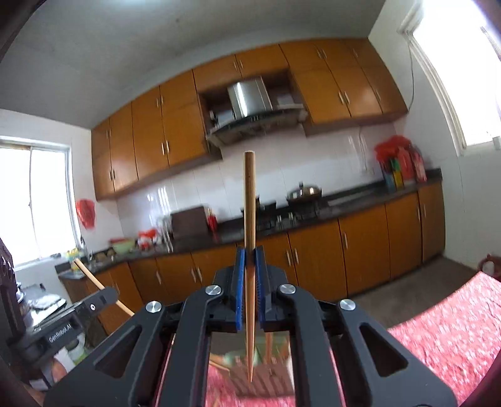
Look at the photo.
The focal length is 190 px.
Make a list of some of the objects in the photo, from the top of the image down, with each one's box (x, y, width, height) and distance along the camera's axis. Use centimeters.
- wooden cabinet: [280, 40, 49, 33]; 139.8 cm
- wooden cabinet: [235, 44, 54, 34]; 145.7 cm
- wooden cabinet: [193, 54, 48, 39]; 151.3 cm
- wooden cabinet: [363, 66, 44, 48]; 129.1 cm
- wooden cabinet: [332, 67, 50, 51]; 134.8 cm
- wooden cabinet: [294, 70, 56, 54]; 140.4 cm
- wooden cabinet: [160, 70, 37, 45]; 158.5 cm
- range hood: [206, 77, 102, 70]; 139.9 cm
- wooden cabinet: [132, 87, 37, 93]; 165.9 cm
- wooden cabinet: [163, 102, 44, 64]; 159.4 cm
- wooden cabinet: [109, 103, 29, 88]; 172.4 cm
- wooden cabinet: [385, 193, 36, 85]; 115.7 cm
- red plastic bag: [76, 199, 20, 30]; 157.3 cm
- wooden cabinet: [339, 205, 51, 90]; 122.3 cm
- wooden cabinet: [289, 221, 58, 80]; 128.6 cm
- wooden cabinet: [256, 234, 42, 51]; 132.6 cm
- wooden cabinet: [192, 244, 44, 42]; 140.3 cm
- wooden cabinet: [157, 253, 44, 49]; 145.1 cm
- wooden cabinet: [129, 258, 44, 47]; 151.3 cm

